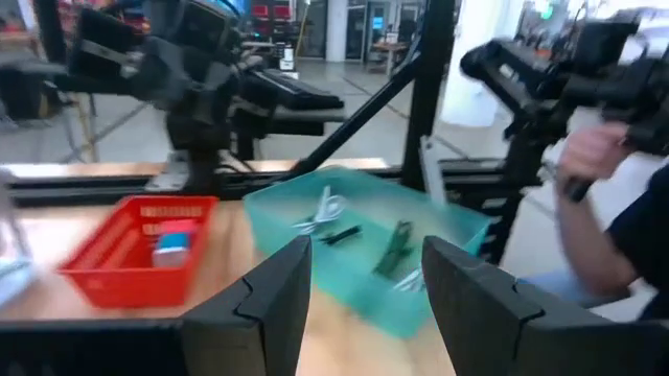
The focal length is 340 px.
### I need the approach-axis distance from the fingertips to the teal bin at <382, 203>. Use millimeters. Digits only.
384

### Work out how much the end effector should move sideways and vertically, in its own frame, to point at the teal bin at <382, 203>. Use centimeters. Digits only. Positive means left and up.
-5.6, -13.9

